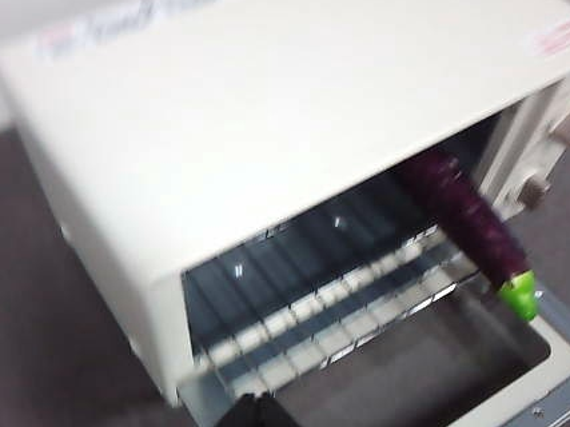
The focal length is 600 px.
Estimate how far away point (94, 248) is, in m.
0.38
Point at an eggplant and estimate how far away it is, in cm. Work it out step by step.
Position in the image: (430, 176)
Endpoints: (458, 247), (495, 214)
Span in pixels = √((495 − 458)² + (247 − 214)²) = 50 px
Physical span ≈ 3.4 cm
Depth = focal length × physical span / span in pixels = 600 × 3.4 / 50 = 40.8 cm
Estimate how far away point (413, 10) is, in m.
0.41
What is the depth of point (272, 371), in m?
0.45
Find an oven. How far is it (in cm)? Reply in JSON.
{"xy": [216, 123], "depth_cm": 35.0}
